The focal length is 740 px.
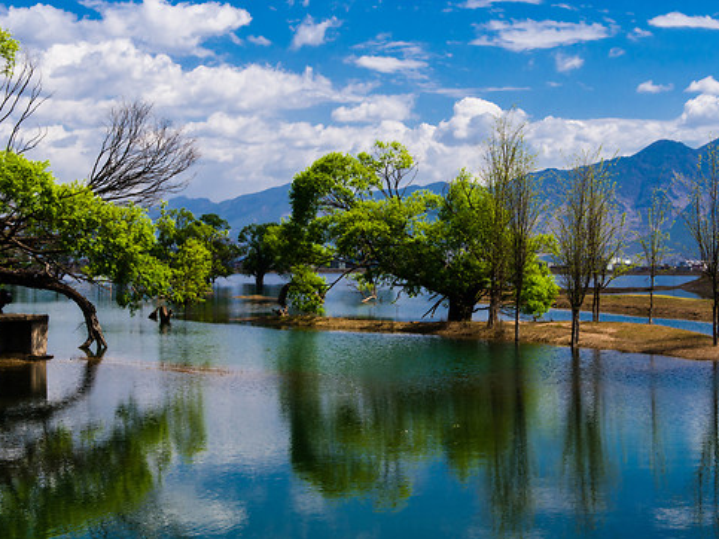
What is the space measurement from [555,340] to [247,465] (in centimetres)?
4036

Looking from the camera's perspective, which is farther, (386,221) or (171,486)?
(386,221)

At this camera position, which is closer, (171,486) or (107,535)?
(107,535)

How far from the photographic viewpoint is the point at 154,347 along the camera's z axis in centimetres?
5466

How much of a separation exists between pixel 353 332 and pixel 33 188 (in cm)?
3317

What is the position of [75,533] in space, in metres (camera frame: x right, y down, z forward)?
(-6.65, 6.18, 17.26)

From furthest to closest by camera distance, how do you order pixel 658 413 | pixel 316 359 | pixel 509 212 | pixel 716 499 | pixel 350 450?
pixel 509 212 → pixel 316 359 → pixel 658 413 → pixel 350 450 → pixel 716 499

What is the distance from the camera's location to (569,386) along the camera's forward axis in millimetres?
38540

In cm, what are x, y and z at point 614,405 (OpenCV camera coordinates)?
(1148, 614, 3329)

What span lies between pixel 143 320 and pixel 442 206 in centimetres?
3425

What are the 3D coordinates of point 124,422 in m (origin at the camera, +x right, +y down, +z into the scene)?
(-9.22, 5.98, 28.95)

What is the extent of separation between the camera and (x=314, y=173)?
241 ft

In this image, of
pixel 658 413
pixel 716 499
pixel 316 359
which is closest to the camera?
pixel 716 499

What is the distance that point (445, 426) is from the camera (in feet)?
94.4

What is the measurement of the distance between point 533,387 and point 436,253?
3183 cm

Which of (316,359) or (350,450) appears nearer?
(350,450)

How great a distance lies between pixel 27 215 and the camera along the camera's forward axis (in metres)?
43.1

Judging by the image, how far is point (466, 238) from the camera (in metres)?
67.9

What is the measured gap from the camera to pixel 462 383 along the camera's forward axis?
39390 mm

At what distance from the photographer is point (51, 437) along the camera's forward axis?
85.7ft

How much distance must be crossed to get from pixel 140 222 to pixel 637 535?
123 ft

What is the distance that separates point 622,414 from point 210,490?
1881cm

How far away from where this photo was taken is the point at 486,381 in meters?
40.0
